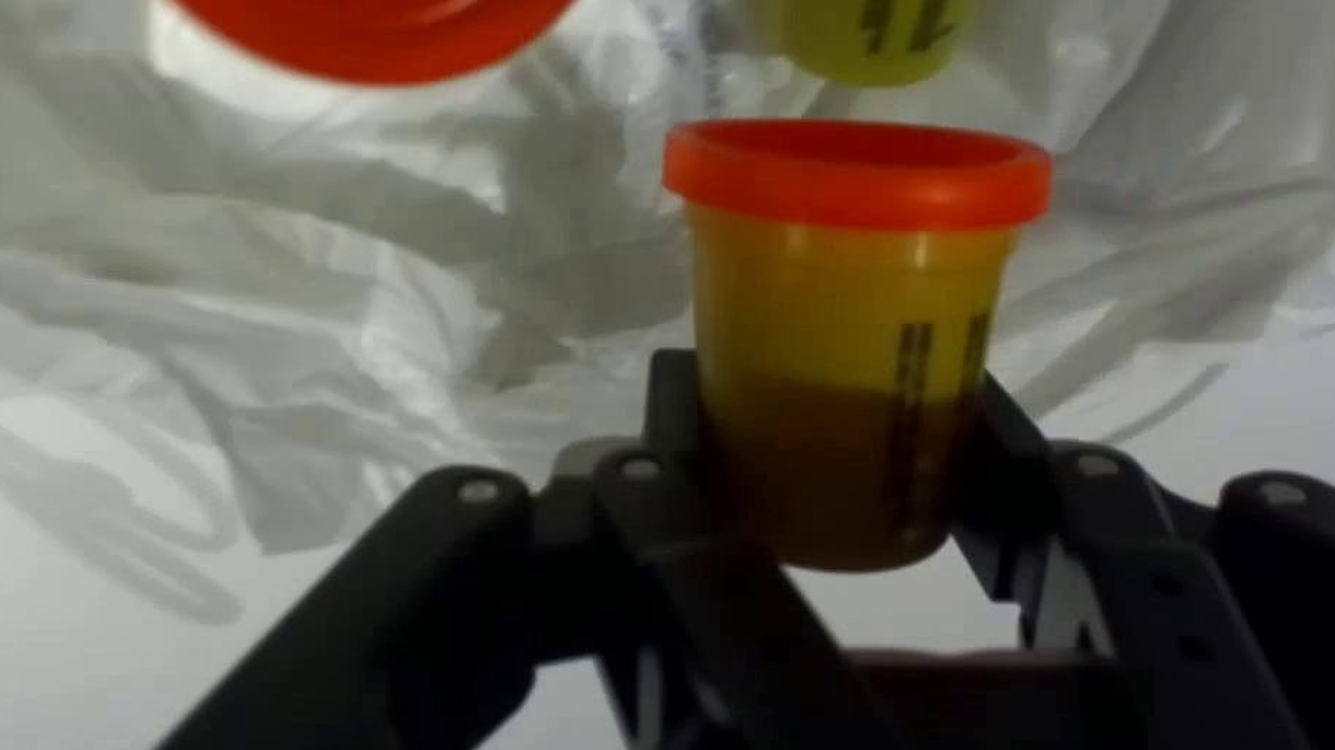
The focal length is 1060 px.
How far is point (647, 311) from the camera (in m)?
0.237
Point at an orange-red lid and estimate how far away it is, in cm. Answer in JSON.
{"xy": [858, 197], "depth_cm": 11.5}
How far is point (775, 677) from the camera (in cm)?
8.4
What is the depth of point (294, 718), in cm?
8.6
